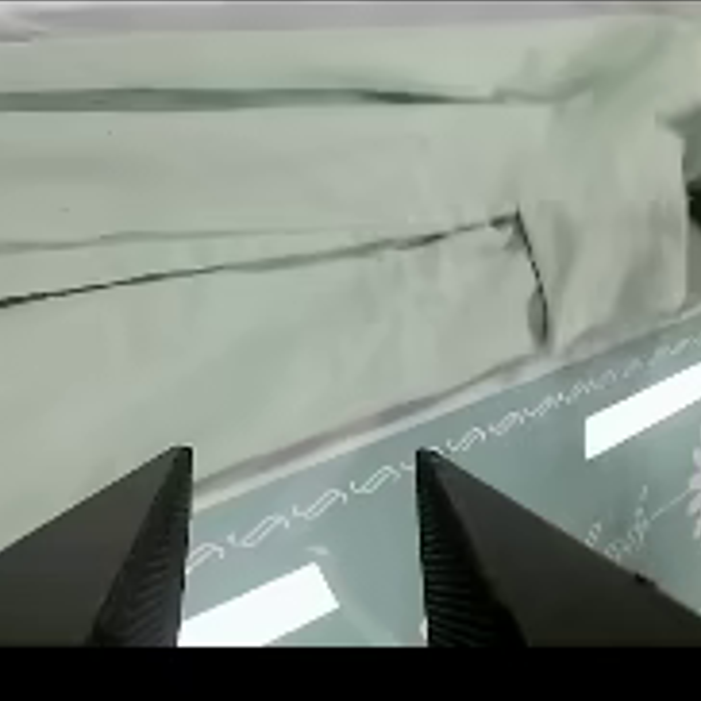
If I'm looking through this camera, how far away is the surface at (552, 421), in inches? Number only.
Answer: 20.7
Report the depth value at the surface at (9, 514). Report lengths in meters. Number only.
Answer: 0.290
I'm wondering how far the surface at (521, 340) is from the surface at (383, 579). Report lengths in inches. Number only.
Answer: 5.8
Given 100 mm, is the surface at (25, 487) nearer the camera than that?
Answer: no
